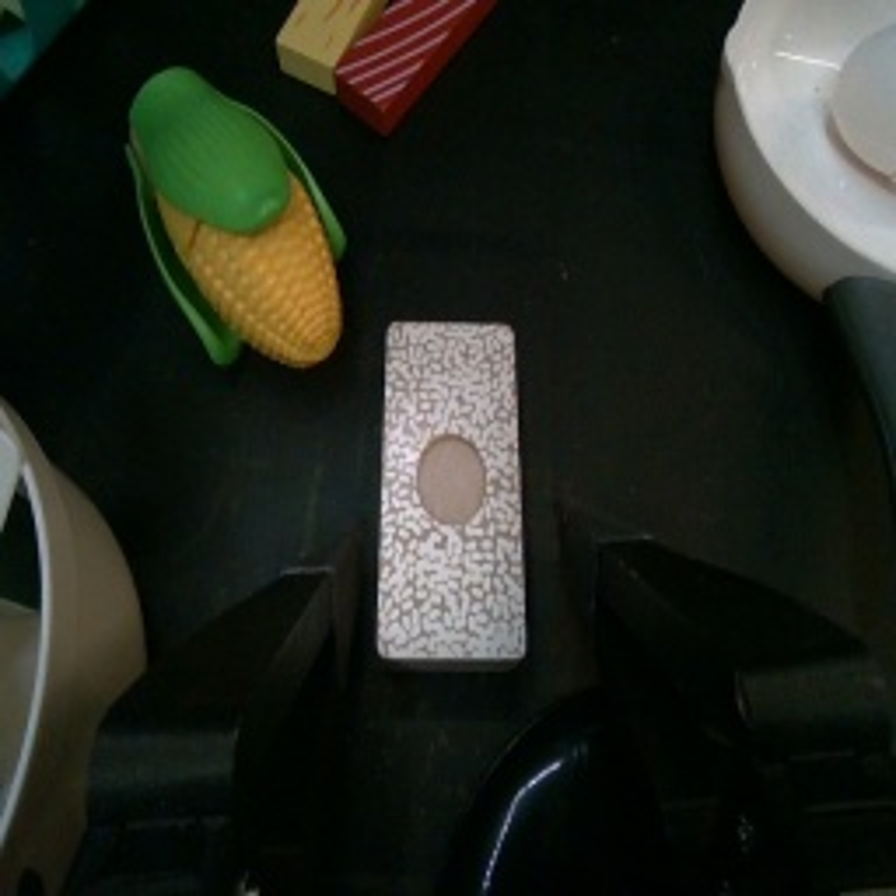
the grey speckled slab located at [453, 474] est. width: 3 centimeters
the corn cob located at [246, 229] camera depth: 14 centimeters
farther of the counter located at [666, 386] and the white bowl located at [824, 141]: the white bowl
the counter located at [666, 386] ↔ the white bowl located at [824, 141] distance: 11 centimeters
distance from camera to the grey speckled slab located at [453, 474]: 14 centimeters
